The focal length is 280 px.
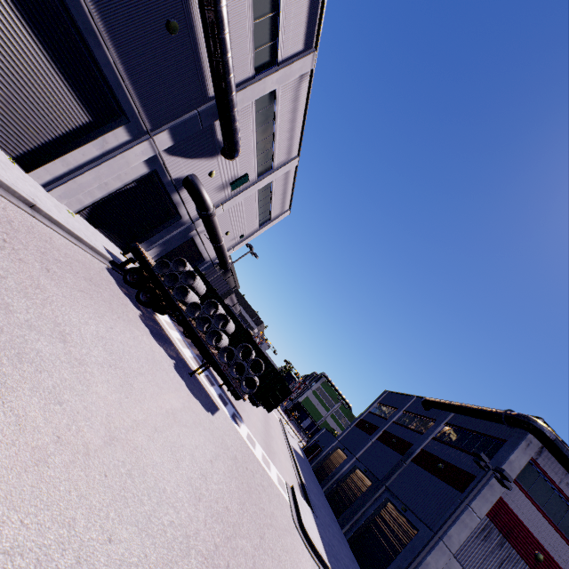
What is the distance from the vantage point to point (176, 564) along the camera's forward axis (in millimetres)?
4648

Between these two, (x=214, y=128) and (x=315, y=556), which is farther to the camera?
(x=214, y=128)

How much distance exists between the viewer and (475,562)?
639 inches

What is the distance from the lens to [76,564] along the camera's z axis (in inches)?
128

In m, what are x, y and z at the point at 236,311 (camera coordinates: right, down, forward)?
(-10.66, 6.08, 63.75)

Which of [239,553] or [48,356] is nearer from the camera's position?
[48,356]

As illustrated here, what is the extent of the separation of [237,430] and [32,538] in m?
13.0

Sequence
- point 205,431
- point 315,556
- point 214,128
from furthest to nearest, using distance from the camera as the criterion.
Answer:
point 214,128 > point 315,556 > point 205,431

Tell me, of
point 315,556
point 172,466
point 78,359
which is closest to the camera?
point 78,359

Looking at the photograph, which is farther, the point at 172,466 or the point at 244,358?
the point at 244,358

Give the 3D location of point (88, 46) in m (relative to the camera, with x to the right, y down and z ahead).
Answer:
(-6.29, -7.63, 9.12)

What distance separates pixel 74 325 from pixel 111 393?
1979mm

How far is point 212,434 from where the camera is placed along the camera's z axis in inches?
426

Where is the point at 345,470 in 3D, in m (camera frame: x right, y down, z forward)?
(6.61, 20.20, 30.86)

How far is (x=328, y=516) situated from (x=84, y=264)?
78.6 ft

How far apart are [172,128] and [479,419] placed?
28164 millimetres

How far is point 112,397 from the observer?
630cm

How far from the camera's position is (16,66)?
28.4 feet

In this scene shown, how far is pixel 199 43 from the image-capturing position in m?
11.3

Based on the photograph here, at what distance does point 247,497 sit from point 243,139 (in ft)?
58.6

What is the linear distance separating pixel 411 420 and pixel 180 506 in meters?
30.8

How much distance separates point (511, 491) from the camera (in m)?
17.4

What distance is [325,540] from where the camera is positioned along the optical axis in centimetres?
1491
